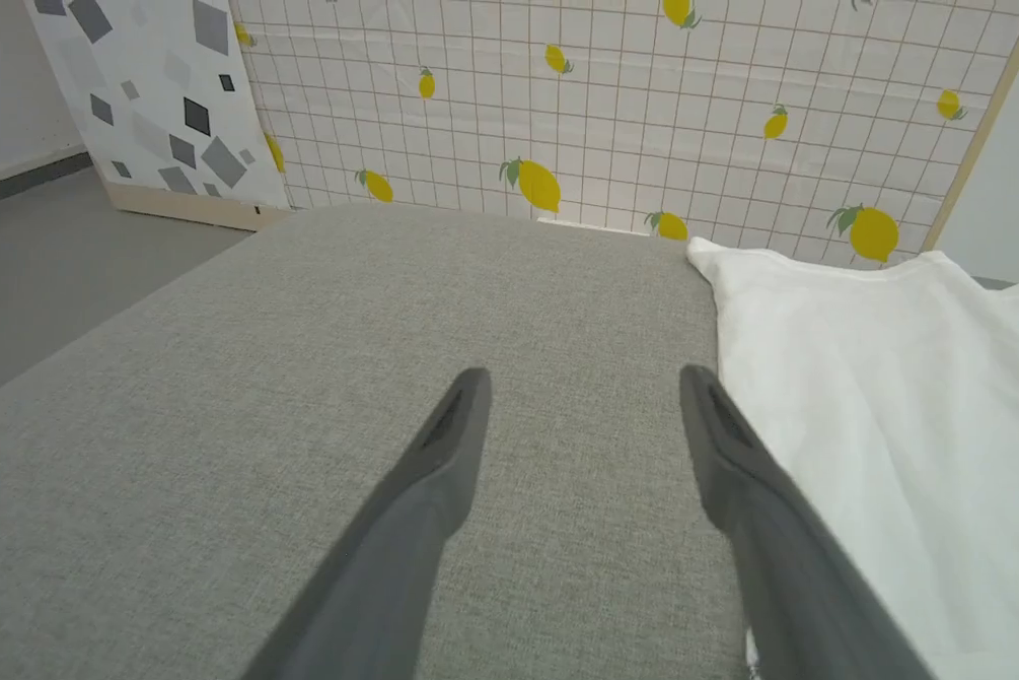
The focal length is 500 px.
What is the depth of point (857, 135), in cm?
77.2
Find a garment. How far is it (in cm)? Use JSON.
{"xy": [985, 456], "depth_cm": 22.6}
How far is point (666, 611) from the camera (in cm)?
17.2
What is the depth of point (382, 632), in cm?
6.3
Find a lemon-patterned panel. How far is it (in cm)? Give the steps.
Location: (630, 103)
Edge pixels: (266, 131), (984, 131)
Apparent span = 984 - 266 = 718 px
True span ~ 129.1 cm
Depth = focal length * true span / apparent span = 500 * 129.1 / 718 = 89.9 cm
